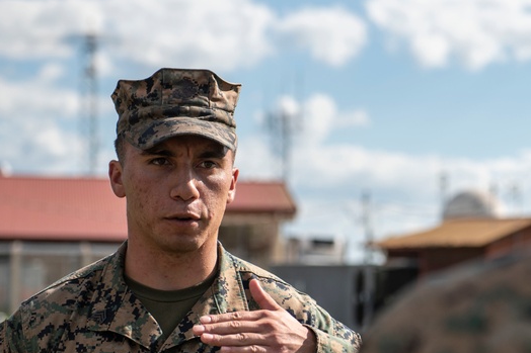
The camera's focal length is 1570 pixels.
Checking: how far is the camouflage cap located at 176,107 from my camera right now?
2.17 meters

